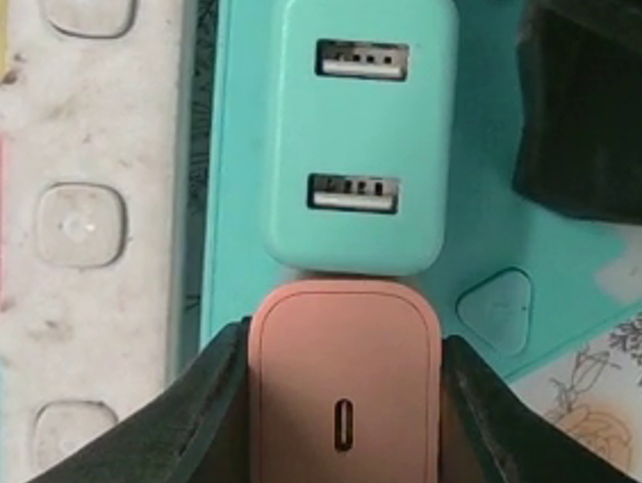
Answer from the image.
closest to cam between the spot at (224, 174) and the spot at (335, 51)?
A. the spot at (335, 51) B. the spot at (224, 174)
A
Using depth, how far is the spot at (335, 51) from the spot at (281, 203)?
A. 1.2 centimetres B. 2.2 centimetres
B
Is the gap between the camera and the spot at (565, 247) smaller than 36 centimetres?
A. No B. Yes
B
